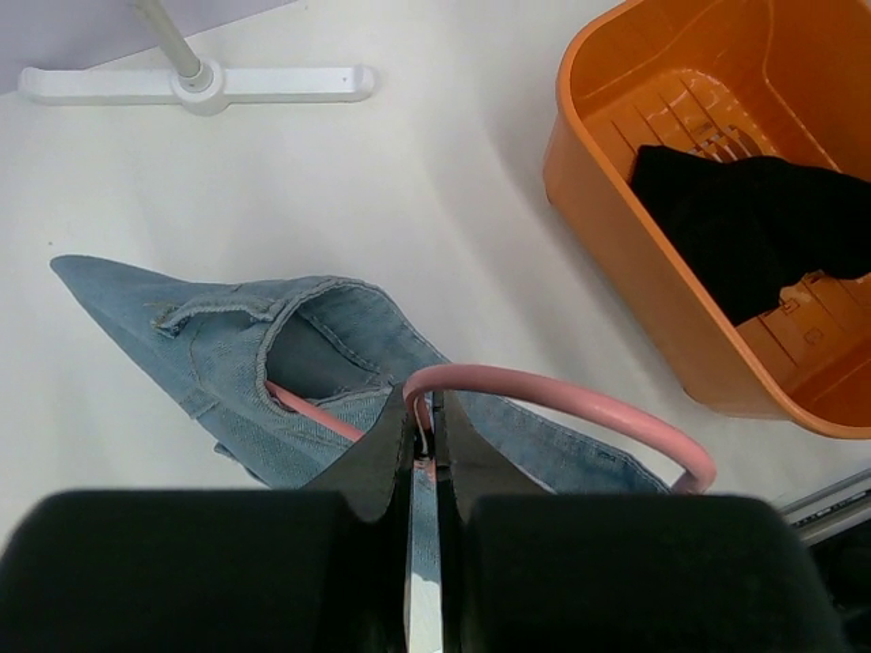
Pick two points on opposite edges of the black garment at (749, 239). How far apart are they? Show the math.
Physical size ≈ 16.7 cm
Endpoints: (741, 323), (757, 157)
Size in the image = √((757 − 741)² + (323 − 157)²) = 167 px
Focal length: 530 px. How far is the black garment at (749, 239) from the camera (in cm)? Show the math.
Depth = focal length × physical size ÷ size in the image = 530 × 16.7 ÷ 167 = 53.0 cm
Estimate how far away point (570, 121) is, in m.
0.409
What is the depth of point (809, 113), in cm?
52.3
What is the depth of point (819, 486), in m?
0.529
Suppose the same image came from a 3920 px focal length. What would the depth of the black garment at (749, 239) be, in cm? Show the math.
Depth = focal length × physical size ÷ size in the image = 3920 × 16.7 ÷ 167 = 392.0 cm
